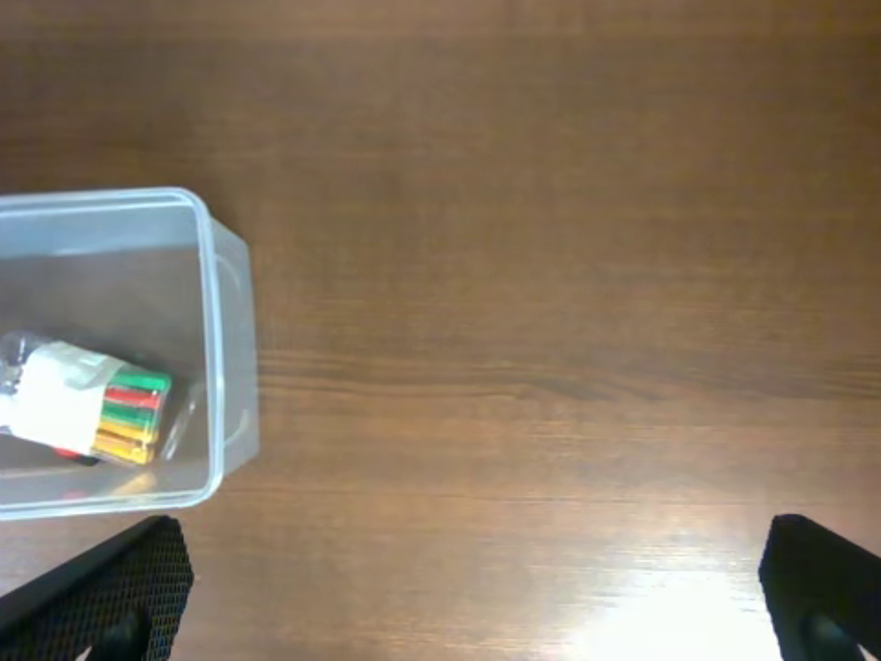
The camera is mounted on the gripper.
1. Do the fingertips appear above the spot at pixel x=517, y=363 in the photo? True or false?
false
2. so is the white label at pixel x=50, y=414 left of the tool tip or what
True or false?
true
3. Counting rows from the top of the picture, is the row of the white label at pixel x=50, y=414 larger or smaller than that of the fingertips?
smaller
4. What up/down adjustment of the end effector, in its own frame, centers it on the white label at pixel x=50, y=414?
down 0.141 m
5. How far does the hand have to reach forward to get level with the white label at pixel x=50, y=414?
about 0.257 m
